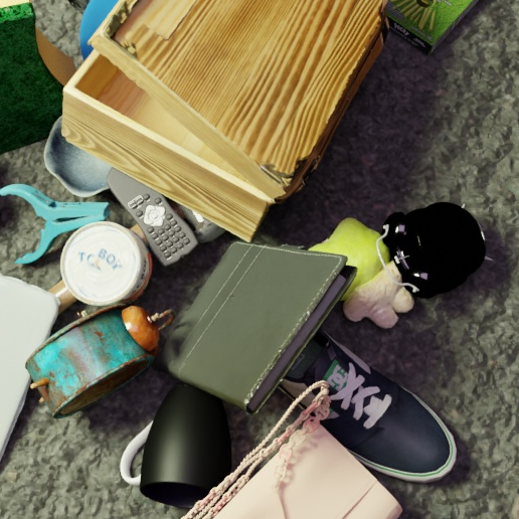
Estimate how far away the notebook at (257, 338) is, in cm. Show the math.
Opposite edges: (303, 249), (201, 390)
Real span across the view ~ 16.5 cm
Apparent span = sqrt((303 - 201)**2 + (390 - 249)**2) = 174 px
Focal length ~ 920 px
Distance from the camera = focal length * real span / apparent span = 920 * 16.5 / 174 = 87.2 cm
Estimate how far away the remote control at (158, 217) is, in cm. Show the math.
Opposite edges: (111, 168), (176, 262)
Real span across the view ~ 11.8 cm
Apparent span = sqrt((176 - 111)**2 + (262 - 168)**2) = 114 px
Distance from the camera = focal length * real span / apparent span = 920 * 11.8 / 114 = 95.2 cm
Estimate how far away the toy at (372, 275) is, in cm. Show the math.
Opposite edges: (337, 225), (392, 327)
Real span across the view ~ 11.8 cm
Apparent span = sqrt((392 - 337)**2 + (327 - 225)**2) = 116 px
Distance from the camera = focal length * real span / apparent span = 920 * 11.8 / 116 = 93.6 cm
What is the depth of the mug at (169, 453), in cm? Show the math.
Opposite edges: (222, 401), (149, 498)
Real span across the view ~ 11.9 cm
Apparent span = sqrt((222 - 149)**2 + (498 - 401)**2) = 121 px
Distance from the camera = focal length * real span / apparent span = 920 * 11.9 / 121 = 90.5 cm
